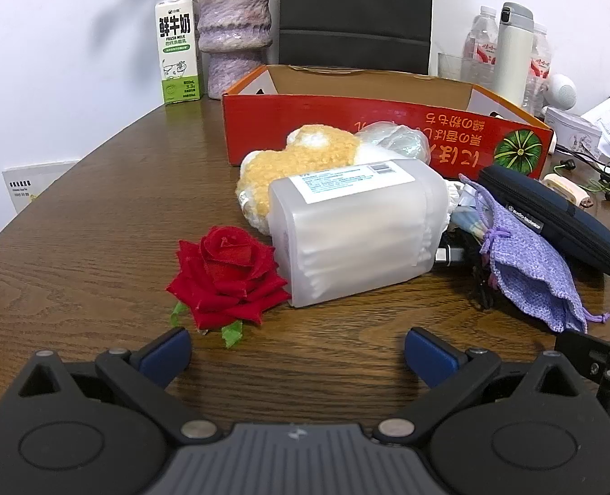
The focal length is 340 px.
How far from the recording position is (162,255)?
21.1cm

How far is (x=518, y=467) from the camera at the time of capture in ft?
0.134

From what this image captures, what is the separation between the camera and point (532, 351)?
0.490 ft

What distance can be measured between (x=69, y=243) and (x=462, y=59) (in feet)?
2.008

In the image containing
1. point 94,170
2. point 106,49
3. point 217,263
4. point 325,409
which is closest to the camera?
point 325,409

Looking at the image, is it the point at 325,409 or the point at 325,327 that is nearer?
the point at 325,409

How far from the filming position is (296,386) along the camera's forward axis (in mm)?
140

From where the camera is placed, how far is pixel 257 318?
0.523 feet

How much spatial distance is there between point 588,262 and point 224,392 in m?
0.246

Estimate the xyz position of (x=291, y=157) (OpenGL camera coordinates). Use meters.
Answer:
(-0.008, 0.058, -0.211)

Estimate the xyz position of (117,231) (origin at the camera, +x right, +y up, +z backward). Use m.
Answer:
(-0.146, 0.013, -0.234)

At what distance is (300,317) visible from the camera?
6.80 inches

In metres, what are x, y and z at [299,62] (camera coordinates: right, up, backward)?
(-0.009, 0.315, -0.512)

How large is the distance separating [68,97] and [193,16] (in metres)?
0.456

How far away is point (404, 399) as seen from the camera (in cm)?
13.3

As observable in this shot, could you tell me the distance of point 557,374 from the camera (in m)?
0.072

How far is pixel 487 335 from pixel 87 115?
93.5 centimetres

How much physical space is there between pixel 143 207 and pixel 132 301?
0.112m

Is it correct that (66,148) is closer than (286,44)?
No

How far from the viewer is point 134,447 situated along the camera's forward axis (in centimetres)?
4.8

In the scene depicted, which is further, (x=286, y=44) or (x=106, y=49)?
(x=106, y=49)

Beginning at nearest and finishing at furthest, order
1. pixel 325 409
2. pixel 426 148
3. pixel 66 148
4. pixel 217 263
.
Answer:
pixel 325 409 → pixel 217 263 → pixel 426 148 → pixel 66 148

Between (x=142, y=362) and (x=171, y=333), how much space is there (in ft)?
0.101
